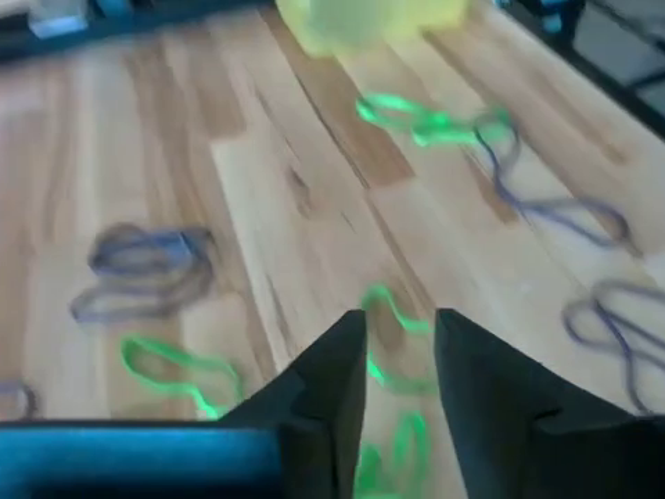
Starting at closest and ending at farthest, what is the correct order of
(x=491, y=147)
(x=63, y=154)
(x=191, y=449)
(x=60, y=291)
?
(x=191, y=449), (x=60, y=291), (x=491, y=147), (x=63, y=154)

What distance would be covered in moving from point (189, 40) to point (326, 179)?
0.250 metres

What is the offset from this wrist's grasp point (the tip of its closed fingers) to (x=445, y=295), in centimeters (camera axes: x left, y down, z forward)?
(-4.8, 0.7, 14.9)

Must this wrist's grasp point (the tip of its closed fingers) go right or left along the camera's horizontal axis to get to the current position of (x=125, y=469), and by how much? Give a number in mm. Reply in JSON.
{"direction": "left", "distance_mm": 34}

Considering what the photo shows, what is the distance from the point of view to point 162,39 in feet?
1.528

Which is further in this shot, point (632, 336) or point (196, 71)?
point (196, 71)

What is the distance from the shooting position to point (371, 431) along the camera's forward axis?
0.711 ft

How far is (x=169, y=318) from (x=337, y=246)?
10.9cm

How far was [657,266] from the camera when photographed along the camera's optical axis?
0.831 ft

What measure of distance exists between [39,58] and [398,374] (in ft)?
1.541

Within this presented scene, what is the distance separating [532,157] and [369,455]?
23.5 centimetres

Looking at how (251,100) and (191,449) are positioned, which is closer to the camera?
(191,449)

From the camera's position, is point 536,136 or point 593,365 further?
point 536,136

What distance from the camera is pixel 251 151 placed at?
35.0 centimetres

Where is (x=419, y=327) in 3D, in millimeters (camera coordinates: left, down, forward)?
(-49, 44, 247)

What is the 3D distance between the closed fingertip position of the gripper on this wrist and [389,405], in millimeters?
130

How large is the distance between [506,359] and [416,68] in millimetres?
373

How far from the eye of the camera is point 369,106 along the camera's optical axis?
370mm

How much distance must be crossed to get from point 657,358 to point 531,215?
0.361 ft

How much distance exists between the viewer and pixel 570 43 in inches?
15.78

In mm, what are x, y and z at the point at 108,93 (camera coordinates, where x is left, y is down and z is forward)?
(199, -140, 416)

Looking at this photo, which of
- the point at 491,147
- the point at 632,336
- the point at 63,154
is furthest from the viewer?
the point at 63,154

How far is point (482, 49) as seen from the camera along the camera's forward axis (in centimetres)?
40.8

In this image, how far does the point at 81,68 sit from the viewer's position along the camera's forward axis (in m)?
0.445

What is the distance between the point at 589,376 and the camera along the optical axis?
220 mm

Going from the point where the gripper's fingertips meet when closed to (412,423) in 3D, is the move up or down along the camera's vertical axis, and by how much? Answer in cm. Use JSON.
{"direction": "down", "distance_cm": 6.6}

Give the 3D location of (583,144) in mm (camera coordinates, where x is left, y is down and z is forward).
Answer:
(-188, -78, 321)
